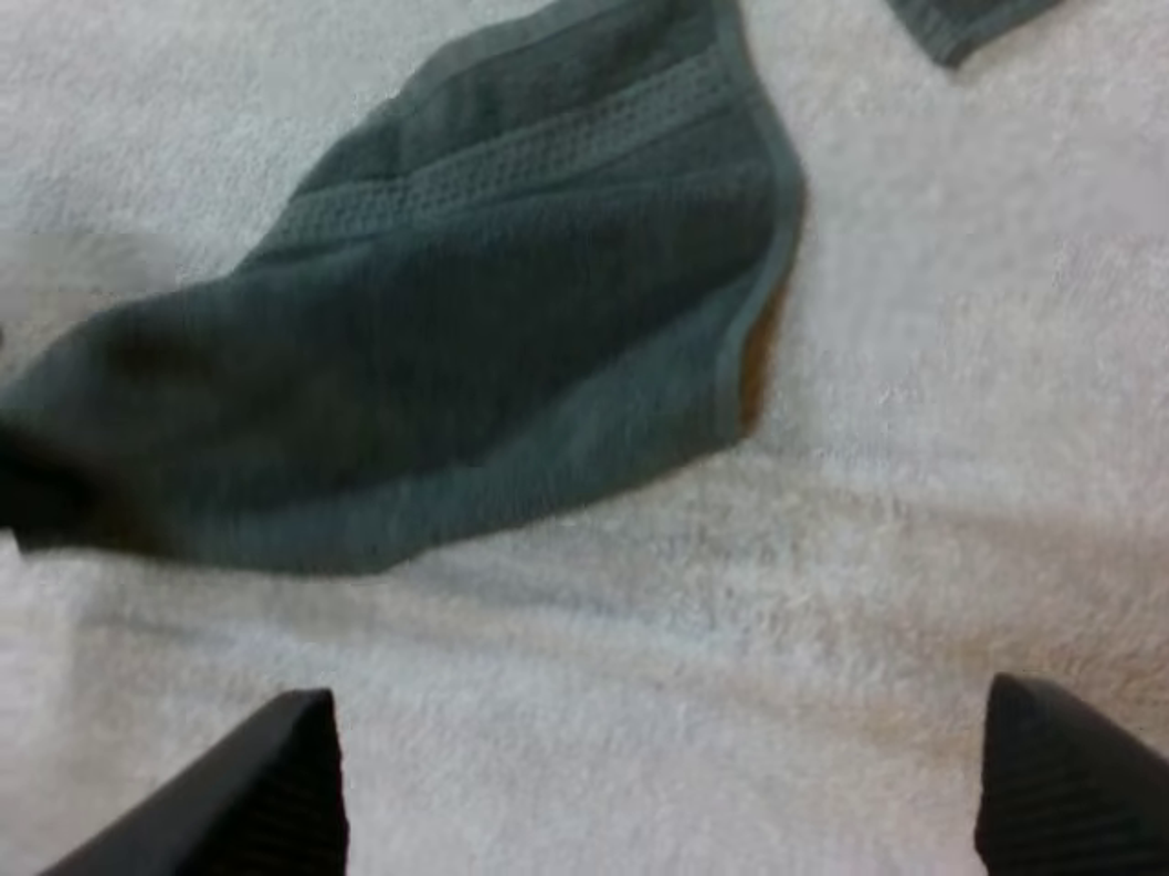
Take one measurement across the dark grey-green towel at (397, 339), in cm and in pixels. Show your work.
Real size ≈ 16.2 cm
Edges: (327, 151), (470, 534)
Size in the image = √((470 - 327)² + (534 - 151)²) = 409 px
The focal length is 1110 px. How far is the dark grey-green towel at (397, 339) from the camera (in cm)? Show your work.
Depth = focal length · real size / size in the image = 1110 · 16.2 / 409 = 44.0 cm
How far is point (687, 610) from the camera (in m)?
0.398
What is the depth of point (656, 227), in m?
0.399
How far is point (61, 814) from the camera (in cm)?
45.5
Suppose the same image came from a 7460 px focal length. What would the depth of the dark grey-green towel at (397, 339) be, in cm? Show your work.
Depth = focal length · real size / size in the image = 7460 · 16.2 / 409 = 295.5 cm
